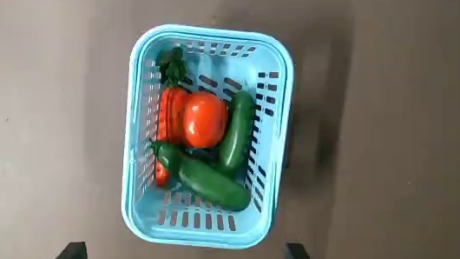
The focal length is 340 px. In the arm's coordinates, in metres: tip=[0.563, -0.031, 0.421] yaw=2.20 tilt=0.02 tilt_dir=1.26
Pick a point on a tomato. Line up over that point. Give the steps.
Tomato: pixel (204, 120)
Going straight down, the gripper lands at: (198, 134)
Offset right in the image ≈ 0.008 m
Offset up in the image ≈ 0.020 m
Image right, in the arm's axes = (cos(yaw), sin(yaw)) = (cos(2.20), sin(2.20)) = (-0.589, 0.808)
Image up, in the arm's axes = (-sin(yaw), cos(yaw)) = (-0.808, -0.589)
Move = offset right * image right + offset up * image up = 0.008 * (-0.589, 0.808) + 0.020 * (-0.808, -0.589) = (-0.021, -0.005) m
Target = tip + move = (0.563, -0.031) + (-0.021, -0.005) = (0.542, -0.036) m
Distance to move = sqrt((-0.021)^2 + (-0.005)^2) = 0.022 m
Lined up before moving (within 0.02 m)? 0.022 >= 0.02, so no
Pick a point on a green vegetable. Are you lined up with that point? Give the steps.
Green vegetable: pixel (194, 174)
Going straight down, the gripper lands at: (198, 134)
Offset right in the image ≈ -0.007 m
Offset up in the image ≈ -0.062 m
Image right, in the arm's axes = (cos(yaw), sin(yaw)) = (cos(2.20), sin(2.20)) = (-0.589, 0.808)
Image up, in the arm's axes = (-sin(yaw), cos(yaw)) = (-0.808, -0.589)
Move = offset right * image right + offset up * image up = -0.007 * (-0.589, 0.808) + (-0.062) * (-0.808, -0.589) = (0.054, 0.031) m
Target = tip + move = (0.563, -0.031) + (0.054, 0.031) = (0.617, 0.000) m
Distance to move = sqrt(0.054^2 + 0.031^2) = 0.062 m
Lined up (within 0.02 m)? 0.062 >= 0.02, so no
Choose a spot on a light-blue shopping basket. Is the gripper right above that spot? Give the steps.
Light-blue shopping basket: pixel (227, 62)
Going straight down, the gripper lands at: (198, 134)
Offset right in the image ≈ 0.047 m
Offset up in the image ≈ 0.108 m
Image right, in the arm's axes = (cos(yaw), sin(yaw)) = (cos(2.20), sin(2.20)) = (-0.589, 0.808)
Image up, in the arm's axes = (-sin(yaw), cos(yaw)) = (-0.808, -0.589)
Move = offset right * image right + offset up * image up = 0.047 * (-0.589, 0.808) + 0.108 * (-0.808, -0.589) = (-0.115, -0.026) m
Target = tip + move = (0.563, -0.031) + (-0.115, -0.026) = (0.448, -0.057) m
Distance to move = sqrt((-0.115)^2 + (-0.026)^2) = 0.118 m
Lined up (within 0.02 m)? 0.118 >= 0.02, so no
